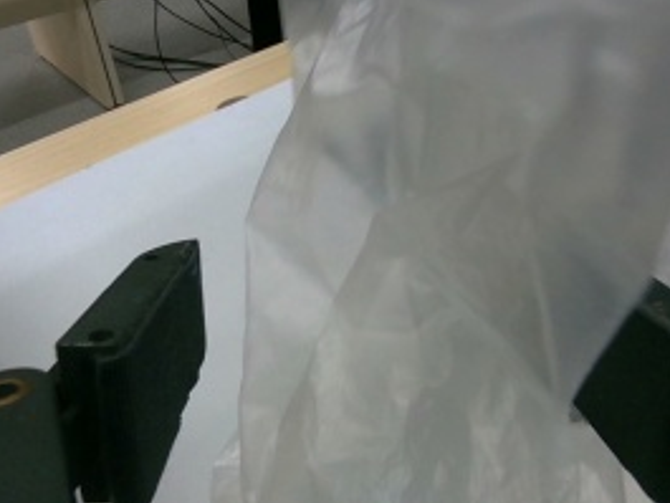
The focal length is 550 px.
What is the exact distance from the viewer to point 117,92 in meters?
1.77

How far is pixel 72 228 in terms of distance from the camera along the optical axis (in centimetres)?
35.0

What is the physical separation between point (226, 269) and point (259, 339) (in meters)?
0.06

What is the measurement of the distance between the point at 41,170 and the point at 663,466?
455 millimetres

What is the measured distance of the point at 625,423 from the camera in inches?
3.28

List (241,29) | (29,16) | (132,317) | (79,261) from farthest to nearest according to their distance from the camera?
(241,29) > (29,16) > (79,261) > (132,317)

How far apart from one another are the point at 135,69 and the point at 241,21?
0.43 metres

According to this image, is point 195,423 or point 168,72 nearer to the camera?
point 195,423

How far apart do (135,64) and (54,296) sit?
1.91 meters

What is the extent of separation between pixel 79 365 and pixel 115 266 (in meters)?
0.28

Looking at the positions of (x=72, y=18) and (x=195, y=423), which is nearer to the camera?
(x=195, y=423)

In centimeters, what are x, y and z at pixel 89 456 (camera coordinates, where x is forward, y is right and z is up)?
(7.0, -3.1, -2.6)

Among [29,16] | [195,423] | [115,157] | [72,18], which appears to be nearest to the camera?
[195,423]

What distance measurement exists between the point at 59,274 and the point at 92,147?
166 mm

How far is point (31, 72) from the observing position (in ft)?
6.52

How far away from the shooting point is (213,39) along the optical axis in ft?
6.55

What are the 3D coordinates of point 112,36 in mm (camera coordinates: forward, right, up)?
(1915, -791, 764)

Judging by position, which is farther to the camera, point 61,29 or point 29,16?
point 61,29

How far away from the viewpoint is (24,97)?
6.063ft

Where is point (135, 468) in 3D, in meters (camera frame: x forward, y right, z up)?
(0.072, -0.026, -0.028)

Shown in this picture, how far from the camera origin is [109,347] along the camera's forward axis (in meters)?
0.07

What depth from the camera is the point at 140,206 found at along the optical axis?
367 mm

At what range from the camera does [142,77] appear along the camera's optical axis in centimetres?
192.2
